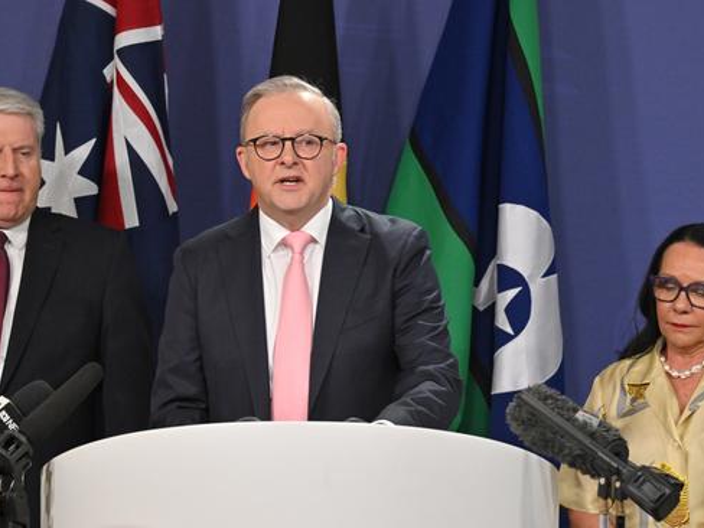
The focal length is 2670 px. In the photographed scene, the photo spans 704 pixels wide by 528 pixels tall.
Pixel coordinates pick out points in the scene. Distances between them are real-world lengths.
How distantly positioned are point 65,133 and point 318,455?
13.2ft

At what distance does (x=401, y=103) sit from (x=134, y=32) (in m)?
0.98

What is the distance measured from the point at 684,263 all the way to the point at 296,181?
49.7 inches

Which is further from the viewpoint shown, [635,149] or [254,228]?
[635,149]

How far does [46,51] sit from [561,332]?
6.17 feet

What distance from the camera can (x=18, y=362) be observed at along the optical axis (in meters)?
6.46

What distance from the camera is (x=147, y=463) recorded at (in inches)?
153

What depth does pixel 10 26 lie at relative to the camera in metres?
8.40

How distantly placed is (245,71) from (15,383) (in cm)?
224

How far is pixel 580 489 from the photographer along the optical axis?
269 inches

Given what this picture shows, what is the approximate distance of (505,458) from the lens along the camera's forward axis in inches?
157

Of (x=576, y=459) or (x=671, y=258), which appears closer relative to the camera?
(x=576, y=459)

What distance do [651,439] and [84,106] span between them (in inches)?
81.7

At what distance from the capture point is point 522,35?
7.90 metres

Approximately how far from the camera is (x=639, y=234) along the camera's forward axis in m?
8.23

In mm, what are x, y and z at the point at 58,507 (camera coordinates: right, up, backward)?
(-450, -372, -4084)

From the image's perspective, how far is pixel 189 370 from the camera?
5.89 metres

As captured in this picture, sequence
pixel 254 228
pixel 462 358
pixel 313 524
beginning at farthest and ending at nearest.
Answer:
pixel 462 358
pixel 254 228
pixel 313 524

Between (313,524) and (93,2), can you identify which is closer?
(313,524)

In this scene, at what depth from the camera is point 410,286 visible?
235 inches

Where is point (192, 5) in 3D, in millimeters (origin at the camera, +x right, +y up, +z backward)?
(-509, 827, -8516)

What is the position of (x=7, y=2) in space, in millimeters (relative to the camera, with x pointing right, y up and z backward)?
(-1088, 828, -8429)

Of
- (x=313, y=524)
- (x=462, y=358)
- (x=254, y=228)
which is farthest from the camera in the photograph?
(x=462, y=358)
